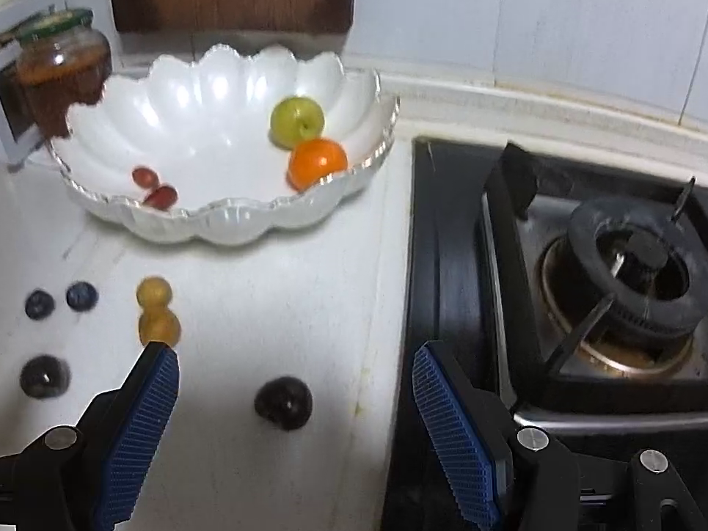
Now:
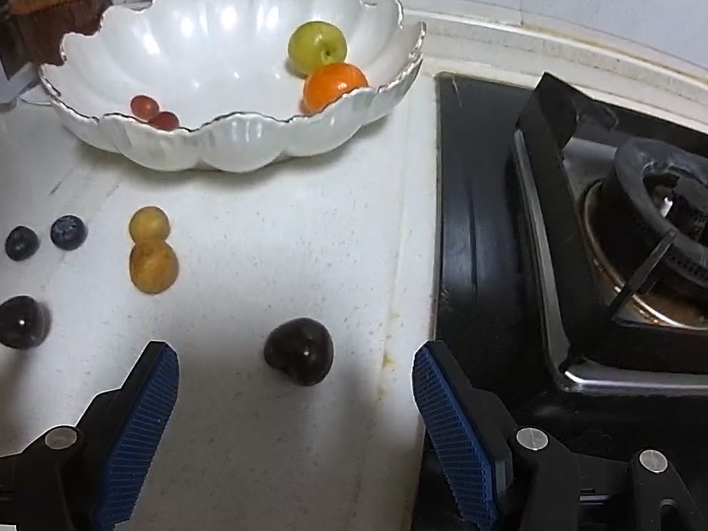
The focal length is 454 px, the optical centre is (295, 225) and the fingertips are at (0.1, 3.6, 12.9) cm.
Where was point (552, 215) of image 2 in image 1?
[507, 278]
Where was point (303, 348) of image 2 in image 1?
[287, 401]
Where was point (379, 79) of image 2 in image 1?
[358, 152]
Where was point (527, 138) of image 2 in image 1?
[490, 204]
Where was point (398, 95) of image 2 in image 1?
[374, 170]
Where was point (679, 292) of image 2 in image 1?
[626, 340]
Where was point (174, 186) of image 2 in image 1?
[173, 254]
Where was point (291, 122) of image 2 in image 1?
[276, 206]
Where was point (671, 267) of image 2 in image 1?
[617, 319]
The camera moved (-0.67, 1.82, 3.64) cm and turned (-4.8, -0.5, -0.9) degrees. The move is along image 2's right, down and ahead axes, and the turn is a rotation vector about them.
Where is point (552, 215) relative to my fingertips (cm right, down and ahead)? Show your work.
In image 1: (507, 278)
Lens distortion: too large to triangulate
Depth ≈ 20.7 cm
Right of the camera ≈ 13.3 cm
Down from the camera ≈ -0.5 cm
Offset = (right, down, depth) - fingertips = (13.3, -0.5, 20.7) - (0.1, 3.6, 12.9) = (13.2, -4.1, 7.8) cm
Between the fingers? no
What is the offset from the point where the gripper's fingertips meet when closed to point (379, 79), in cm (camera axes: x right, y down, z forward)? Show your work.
In image 1: (358, 152)
Lens distortion: too large to triangulate
Depth ≈ 32.7 cm
Right of the camera ≈ 6.4 cm
Down from the camera ≈ -11.1 cm
Offset = (right, down, depth) - fingertips = (6.4, -11.1, 32.7) - (0.1, 3.6, 12.9) = (6.3, -14.7, 19.8) cm
Between the fingers? no
